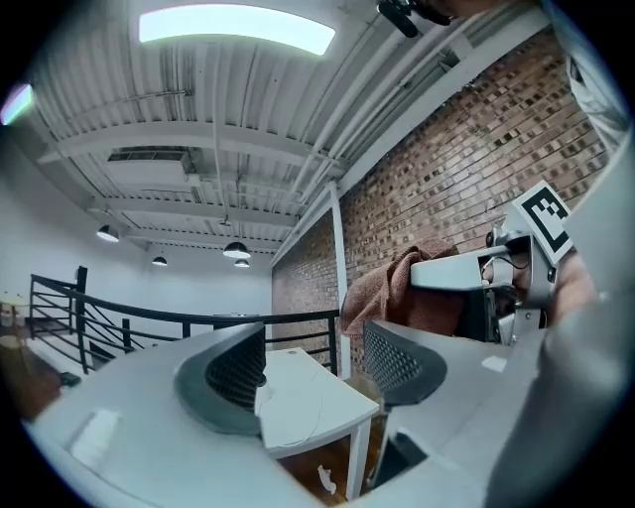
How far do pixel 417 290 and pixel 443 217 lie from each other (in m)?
0.996

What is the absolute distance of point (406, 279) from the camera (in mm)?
127

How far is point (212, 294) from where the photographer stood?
4.743m

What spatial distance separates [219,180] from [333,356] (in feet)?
8.299

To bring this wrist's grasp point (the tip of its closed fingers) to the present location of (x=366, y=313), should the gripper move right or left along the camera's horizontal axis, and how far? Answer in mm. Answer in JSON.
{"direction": "right", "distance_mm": 47}

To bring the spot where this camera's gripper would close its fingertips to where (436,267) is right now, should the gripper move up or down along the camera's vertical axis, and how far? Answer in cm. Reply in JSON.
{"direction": "up", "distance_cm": 4.0}

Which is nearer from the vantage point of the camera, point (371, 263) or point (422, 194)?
point (422, 194)

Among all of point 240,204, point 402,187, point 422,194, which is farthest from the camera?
point 240,204

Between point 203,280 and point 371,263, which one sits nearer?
point 371,263

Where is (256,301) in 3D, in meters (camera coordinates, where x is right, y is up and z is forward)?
(-2.315, -1.939, 5.395)

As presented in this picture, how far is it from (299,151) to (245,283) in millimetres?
5159

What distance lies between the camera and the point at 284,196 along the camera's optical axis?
2.665 metres

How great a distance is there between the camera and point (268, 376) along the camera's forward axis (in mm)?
600

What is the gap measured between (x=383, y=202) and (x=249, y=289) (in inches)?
218.50

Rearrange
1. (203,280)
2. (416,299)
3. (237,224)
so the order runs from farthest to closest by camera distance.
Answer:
(203,280)
(237,224)
(416,299)

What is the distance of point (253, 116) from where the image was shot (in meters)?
1.271

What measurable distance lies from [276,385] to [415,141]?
1817 millimetres

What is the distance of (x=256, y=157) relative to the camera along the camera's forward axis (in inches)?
72.33

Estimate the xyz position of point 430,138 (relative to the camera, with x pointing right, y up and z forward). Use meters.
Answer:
(0.843, 0.838, 0.801)

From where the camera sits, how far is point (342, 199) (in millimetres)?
1861

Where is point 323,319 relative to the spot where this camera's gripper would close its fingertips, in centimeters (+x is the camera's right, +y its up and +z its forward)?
(9.6, -94.9, 194.7)

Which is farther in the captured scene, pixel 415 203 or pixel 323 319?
pixel 323 319

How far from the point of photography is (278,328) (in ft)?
15.440

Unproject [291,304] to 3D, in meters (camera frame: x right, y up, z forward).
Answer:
(-0.629, -1.316, 3.557)

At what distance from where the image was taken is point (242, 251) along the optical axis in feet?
8.164

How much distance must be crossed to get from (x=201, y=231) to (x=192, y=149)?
10.496 feet

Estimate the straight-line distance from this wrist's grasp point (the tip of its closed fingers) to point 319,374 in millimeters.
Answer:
758
